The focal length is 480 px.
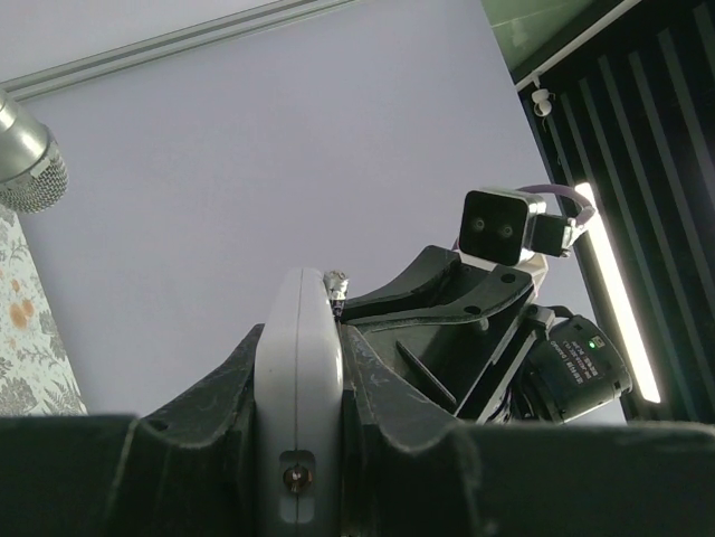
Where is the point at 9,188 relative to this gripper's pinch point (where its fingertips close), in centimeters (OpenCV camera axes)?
(-16.6, -6.2, 8.6)

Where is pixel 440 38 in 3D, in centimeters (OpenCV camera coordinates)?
(15.9, -44.5, 94.8)

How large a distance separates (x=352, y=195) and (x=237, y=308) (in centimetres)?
29.8

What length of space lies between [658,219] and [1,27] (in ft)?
7.98

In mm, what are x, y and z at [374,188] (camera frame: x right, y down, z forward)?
(30, -150, 913)

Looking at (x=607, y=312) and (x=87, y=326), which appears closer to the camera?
(x=87, y=326)

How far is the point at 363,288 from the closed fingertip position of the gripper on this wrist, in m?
0.75

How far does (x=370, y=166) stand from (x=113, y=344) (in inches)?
22.35

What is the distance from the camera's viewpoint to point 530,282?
0.841 feet

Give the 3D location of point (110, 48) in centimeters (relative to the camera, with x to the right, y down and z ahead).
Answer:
(-43.1, -38.3, 80.0)

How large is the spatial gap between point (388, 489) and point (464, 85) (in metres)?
0.99

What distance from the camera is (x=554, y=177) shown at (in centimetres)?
273.8

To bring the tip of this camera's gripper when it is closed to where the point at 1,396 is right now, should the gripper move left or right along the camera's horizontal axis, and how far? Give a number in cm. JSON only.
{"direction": "left", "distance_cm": 43.0}

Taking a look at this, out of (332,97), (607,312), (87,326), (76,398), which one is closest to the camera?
(76,398)

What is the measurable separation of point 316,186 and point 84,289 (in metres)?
0.46

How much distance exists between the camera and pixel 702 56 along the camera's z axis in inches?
74.81

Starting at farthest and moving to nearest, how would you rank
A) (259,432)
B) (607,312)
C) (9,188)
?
(607,312)
(9,188)
(259,432)

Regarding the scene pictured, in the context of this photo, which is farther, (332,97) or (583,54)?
(583,54)

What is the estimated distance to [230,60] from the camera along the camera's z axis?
0.87 m

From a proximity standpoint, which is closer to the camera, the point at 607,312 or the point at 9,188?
the point at 9,188

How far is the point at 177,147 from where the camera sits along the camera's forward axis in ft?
2.78

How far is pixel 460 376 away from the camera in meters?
0.24

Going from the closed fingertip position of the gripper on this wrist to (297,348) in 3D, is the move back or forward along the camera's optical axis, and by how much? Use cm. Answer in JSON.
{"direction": "back", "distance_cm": 5.9}

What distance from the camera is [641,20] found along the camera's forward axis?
2.02 metres

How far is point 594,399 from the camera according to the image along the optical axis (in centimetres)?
30.0

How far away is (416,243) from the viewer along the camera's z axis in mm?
922

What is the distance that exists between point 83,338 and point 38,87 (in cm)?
44.4
